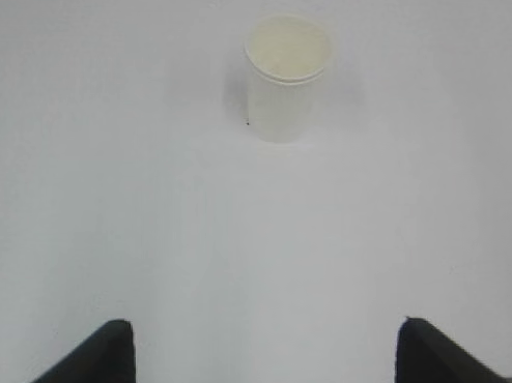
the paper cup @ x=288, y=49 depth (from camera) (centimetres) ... 42.4
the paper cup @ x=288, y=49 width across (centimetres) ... 5.7
